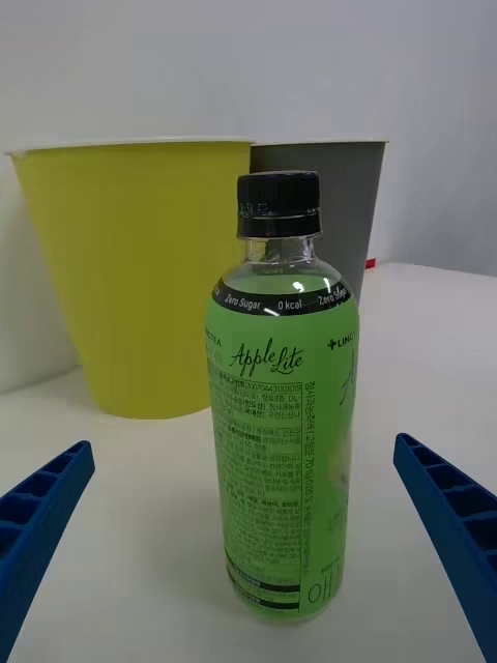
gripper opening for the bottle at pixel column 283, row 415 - 59 mm
